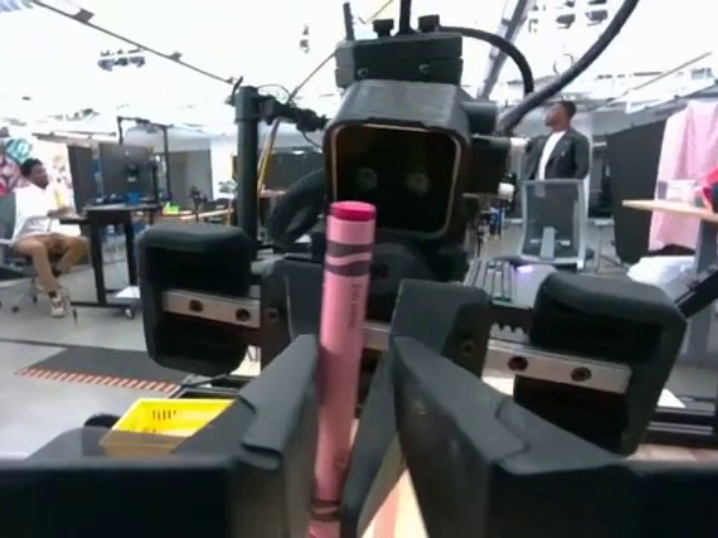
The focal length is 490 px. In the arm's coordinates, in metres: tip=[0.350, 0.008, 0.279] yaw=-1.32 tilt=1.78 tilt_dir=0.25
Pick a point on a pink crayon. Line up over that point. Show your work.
Pink crayon: at (350, 223)
Where the gripper would land: (356, 463)
Error right in the image ≈ -0.003 m
Error up in the image ≈ -0.012 m (measured parallel to the ground, though from here the point appears above the landing spot)
Image right, in the arm's axes = (cos(yaw), sin(yaw)) = (cos(-1.32), sin(-1.32)) = (0.248, -0.969)
Image up, in the arm's axes = (-sin(yaw), cos(yaw)) = (0.969, 0.248)
Move = error right * image right + error up * image up = -0.003 * (0.248, -0.969) + (-0.012) * (0.969, 0.248) = (-0.012, 0.000) m
New position = tip + move = (0.350, 0.008) + (-0.012, 0.000) = (0.338, 0.008) m
Distance to move = sqrt((-0.012)^2 + 0.000^2) = 0.012 m
Lined up already (within 0.02 m)? 0.012 < 0.02, so yes
